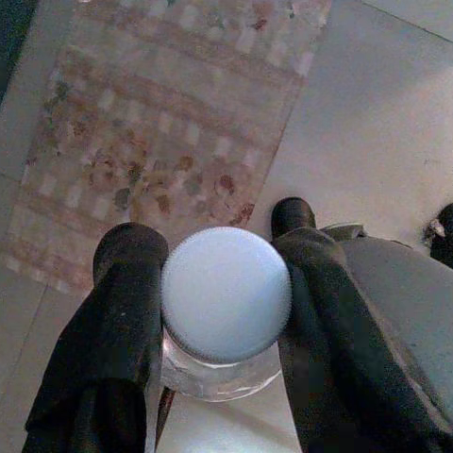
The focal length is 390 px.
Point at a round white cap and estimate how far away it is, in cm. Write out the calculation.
Pixel: (225, 292)
Opposite edges: (226, 227), (226, 362)
Apparent size = 362 - 227 = 135 px
Physical size ≈ 2.8 cm
Distance = focal length * physical size / apparent size = 390 * 2.8 / 135 = 8.1 cm
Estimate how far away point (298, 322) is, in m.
0.076
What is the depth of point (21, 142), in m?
0.665
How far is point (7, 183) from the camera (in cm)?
68.0
